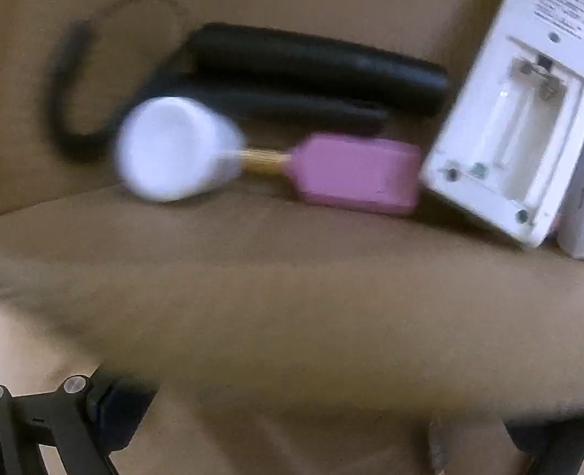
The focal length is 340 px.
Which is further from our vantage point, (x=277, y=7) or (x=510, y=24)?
(x=277, y=7)

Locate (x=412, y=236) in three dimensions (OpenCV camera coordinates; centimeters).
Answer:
(3.3, 0.0, 9.0)

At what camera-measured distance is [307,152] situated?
0.336ft

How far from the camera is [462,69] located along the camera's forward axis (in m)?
0.102

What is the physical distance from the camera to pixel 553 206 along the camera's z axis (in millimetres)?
76

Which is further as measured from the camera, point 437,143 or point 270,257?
point 437,143

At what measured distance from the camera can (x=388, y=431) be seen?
0.108m

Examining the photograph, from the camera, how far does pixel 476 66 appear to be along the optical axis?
82 mm

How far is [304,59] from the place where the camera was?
9.3cm

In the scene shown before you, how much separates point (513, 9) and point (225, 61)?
0.099m

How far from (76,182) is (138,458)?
113 mm

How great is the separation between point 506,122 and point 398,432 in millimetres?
115

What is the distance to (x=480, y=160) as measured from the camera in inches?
3.36

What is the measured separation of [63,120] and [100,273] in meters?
0.059

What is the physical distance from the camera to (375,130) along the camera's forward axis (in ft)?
0.333

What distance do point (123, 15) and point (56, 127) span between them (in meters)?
0.047

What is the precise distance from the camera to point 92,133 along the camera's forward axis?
88 millimetres

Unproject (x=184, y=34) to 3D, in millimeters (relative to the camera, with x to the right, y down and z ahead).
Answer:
(-44, -78, 110)

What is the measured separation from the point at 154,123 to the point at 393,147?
0.072 metres

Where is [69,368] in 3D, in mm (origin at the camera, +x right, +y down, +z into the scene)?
(-96, 57, 114)

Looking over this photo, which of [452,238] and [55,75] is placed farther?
[452,238]
